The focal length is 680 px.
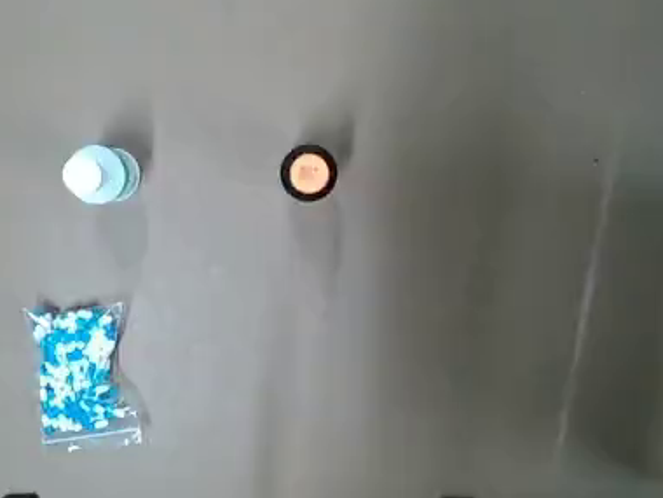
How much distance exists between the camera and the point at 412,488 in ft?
2.09

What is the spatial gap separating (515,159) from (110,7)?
37.4cm

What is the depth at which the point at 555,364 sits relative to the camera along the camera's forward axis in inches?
24.91

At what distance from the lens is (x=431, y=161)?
1.991 feet

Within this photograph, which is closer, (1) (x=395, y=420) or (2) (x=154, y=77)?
(2) (x=154, y=77)

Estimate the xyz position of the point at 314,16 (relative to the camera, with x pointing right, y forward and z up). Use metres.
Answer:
(-0.015, 0.588, 0.197)

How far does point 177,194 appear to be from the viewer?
1.960 feet

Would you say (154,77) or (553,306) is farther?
(553,306)

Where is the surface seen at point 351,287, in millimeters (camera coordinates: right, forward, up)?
(17, 615, -35)

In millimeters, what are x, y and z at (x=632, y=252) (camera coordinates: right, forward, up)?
(268, 625, -4)

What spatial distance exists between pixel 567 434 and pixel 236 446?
1.019 feet

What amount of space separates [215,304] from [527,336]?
11.27 inches

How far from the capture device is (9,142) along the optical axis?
58.4 cm

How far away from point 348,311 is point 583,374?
226mm

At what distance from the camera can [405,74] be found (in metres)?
0.60

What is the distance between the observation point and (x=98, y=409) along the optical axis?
60.8 cm

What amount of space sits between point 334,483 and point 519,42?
42.8 cm

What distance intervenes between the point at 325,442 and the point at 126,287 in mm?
234

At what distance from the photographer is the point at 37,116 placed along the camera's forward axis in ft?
1.91

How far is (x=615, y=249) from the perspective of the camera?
2.047ft

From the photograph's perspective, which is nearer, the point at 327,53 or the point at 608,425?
the point at 327,53
